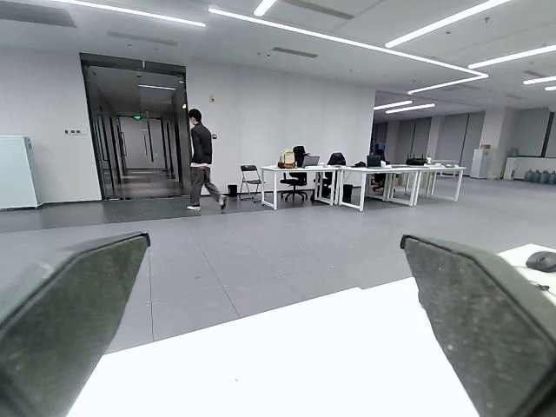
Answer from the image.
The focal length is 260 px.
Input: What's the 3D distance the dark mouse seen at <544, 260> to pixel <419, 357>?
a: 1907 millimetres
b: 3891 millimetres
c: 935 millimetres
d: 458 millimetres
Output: d
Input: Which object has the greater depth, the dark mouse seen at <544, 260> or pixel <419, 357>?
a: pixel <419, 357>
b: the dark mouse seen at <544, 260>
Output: b
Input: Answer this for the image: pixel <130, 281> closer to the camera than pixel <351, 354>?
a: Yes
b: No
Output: a
